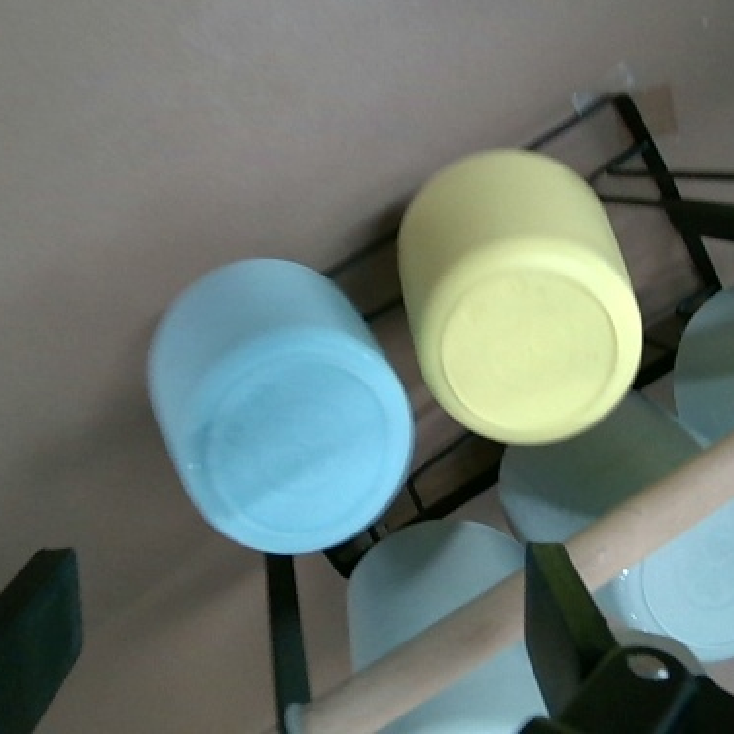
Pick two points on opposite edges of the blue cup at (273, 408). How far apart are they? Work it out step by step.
True span ≈ 5.9 cm
Edge pixels: (175, 466), (380, 347)
Apparent span = sqrt((380 - 175)^2 + (466 - 347)^2) = 237 px
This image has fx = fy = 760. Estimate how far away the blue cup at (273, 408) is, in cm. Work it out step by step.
Distance = focal length * true span / apparent span = 760 * 5.9 / 237 = 18.9 cm
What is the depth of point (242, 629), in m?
0.36
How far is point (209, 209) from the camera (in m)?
0.33
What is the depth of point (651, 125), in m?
0.36
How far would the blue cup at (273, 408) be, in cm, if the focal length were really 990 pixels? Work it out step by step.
Distance = focal length * true span / apparent span = 990 * 5.9 / 237 = 24.6 cm
